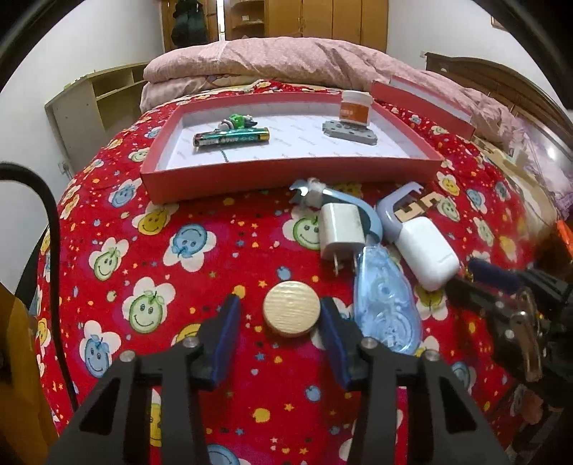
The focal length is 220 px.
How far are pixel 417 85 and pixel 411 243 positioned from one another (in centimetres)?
62.8

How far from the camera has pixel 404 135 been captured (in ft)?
0.707

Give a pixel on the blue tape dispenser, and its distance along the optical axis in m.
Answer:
[385,308], 0.110 m

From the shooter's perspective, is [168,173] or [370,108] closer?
[168,173]

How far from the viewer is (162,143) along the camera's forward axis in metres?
0.180

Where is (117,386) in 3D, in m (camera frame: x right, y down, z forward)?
(-0.056, 0.049, 0.049)

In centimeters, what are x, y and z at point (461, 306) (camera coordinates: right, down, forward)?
(13.3, 4.5, 11.3)

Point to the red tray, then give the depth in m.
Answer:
(287,177), 0.157 m

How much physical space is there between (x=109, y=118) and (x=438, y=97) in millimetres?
1966

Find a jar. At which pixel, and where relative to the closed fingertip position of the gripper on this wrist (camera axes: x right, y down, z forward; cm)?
(355,112), offset (9.4, -19.5, 8.8)

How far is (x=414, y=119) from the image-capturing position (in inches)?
12.63

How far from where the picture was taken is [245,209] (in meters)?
0.162

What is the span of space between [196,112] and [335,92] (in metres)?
0.390

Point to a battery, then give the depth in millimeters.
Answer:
[231, 138], 200 millimeters

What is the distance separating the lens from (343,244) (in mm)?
122

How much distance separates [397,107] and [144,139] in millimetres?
503

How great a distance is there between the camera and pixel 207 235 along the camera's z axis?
14.9 centimetres

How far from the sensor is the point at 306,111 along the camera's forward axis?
0.267m

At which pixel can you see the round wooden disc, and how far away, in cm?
(291, 313), 10.9 cm

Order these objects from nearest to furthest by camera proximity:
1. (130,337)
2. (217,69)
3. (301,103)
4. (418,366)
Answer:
(418,366) < (130,337) < (301,103) < (217,69)

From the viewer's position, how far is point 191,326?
0.379 ft

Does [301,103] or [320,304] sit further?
[301,103]

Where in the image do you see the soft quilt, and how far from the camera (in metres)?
(201,272), 0.134 metres
